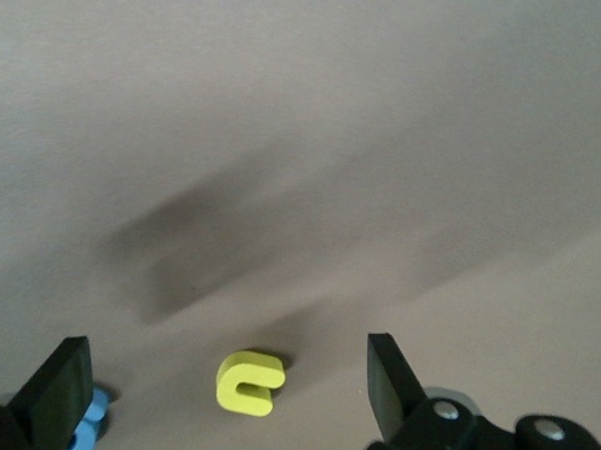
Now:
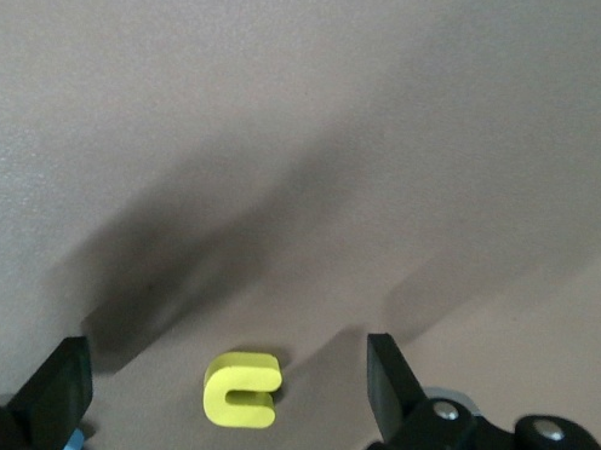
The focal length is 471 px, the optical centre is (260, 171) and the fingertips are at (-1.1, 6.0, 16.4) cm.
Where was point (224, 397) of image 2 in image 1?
[235, 388]
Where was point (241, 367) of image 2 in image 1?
[250, 365]
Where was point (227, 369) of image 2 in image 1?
[240, 366]
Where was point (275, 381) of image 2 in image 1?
[279, 380]
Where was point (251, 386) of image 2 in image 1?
[258, 381]
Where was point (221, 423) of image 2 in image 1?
[227, 409]
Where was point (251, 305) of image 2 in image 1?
[259, 301]
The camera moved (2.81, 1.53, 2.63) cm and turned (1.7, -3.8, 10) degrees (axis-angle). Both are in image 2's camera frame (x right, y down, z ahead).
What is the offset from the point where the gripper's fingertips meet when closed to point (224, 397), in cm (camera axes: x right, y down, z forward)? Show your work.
Same point in image 1: (235, 388)
Lens distortion: small
Corrected for the turn = (235, 388) rotated by (-1.7, 3.8, -10) degrees = (306, 404)
Parallax in x = 306 − 224 = 82 px
Pixels from centre = 306 − 260 = 46 px
Depth = (focal length × move right − pixels from centre × move ahead) ÷ parallax = (471 × 2.81 − 46 × 2.63) ÷ 82 = (1323.51 − 120.98) ÷ 82 = 1202.53 ÷ 82 = 14.7 cm
Right of the camera = (x − centre x) × depth ÷ focal length = (224 − 260) × 14.7 ÷ 471 = -1.1 cm
Down from the camera = (y − centre y) × depth ÷ focal length = (397 − 171) × 14.7 ÷ 471 = 7.1 cm
From the fingertips = (right, down, depth) − fingertips = (-1.1, 7.1, 14.7) − (-1.1, 6.0, 16.4) = (0.0, 1.1, -1.7) cm
Would closing now pinch that exact spot? yes
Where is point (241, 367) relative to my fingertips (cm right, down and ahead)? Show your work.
Same point in image 1: (250, 365)
Lens distortion: small
Corrected for the turn = (250, 365) rotated by (-1.7, 3.8, -10) degrees = (317, 378)
Parallax in x = 317 − 241 = 76 px
Pixels from centre = 317 − 260 = 57 px
Depth = (focal length × move right − pixels from centre × move ahead) ÷ parallax = (471 × 2.81 − 57 × 2.63) ÷ 76 = (1323.51 − 149.91) ÷ 76 = 1173.6 ÷ 76 = 15.4 cm
Right of the camera = (x − centre x) × depth ÷ focal length = (241 − 260) × 15.4 ÷ 471 = -0.6 cm
Down from the camera = (y − centre y) × depth ÷ focal length = (367 − 171) × 15.4 ÷ 471 = 6.4 cm
From the fingertips = (right, down, depth) − fingertips = (-0.6, 6.4, 15.4) − (-1.1, 6.0, 16.4) = (0.5, 0.4, -1.0) cm
Would closing now pinch that exact spot? yes
